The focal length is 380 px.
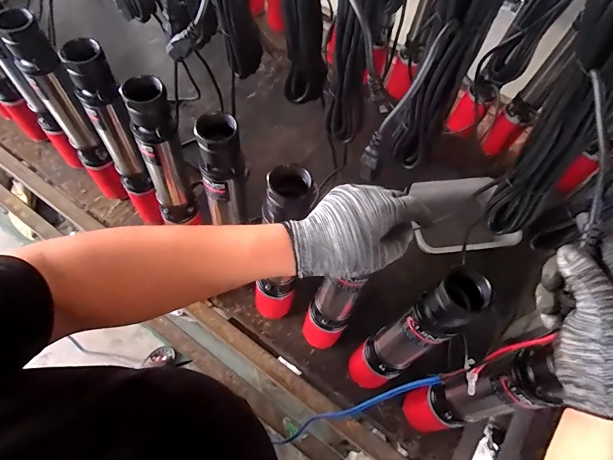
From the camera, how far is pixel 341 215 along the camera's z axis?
39.4 centimetres

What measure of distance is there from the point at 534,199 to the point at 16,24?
75.4 cm

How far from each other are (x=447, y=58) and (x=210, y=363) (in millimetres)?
672

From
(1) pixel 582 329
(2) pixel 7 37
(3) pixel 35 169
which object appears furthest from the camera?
(3) pixel 35 169

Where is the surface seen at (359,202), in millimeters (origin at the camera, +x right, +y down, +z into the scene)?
(54, -28, 388)

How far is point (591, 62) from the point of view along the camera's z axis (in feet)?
1.092

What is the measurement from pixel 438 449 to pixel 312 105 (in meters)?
0.849

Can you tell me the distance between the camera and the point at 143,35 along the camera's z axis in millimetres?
1149

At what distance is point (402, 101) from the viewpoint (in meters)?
0.382

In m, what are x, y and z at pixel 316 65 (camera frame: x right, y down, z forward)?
(0.014, -0.252, 0.580)

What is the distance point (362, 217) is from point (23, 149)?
1.003 meters

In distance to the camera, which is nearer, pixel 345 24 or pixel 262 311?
pixel 345 24

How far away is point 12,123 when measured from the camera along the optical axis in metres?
0.990

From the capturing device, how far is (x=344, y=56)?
0.501 meters

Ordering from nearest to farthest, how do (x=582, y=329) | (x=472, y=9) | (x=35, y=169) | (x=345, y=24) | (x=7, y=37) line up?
1. (x=582, y=329)
2. (x=472, y=9)
3. (x=345, y=24)
4. (x=7, y=37)
5. (x=35, y=169)

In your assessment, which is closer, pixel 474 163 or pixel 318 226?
pixel 318 226

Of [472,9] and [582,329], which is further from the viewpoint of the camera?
[472,9]

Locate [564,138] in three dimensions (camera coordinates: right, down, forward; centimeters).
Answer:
(27.2, -9.8, 40.7)

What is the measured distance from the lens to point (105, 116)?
1.927ft

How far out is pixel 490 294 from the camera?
396 millimetres

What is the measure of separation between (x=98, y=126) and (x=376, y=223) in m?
0.493

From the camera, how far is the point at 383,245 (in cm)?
38.8

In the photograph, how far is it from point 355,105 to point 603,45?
302 mm
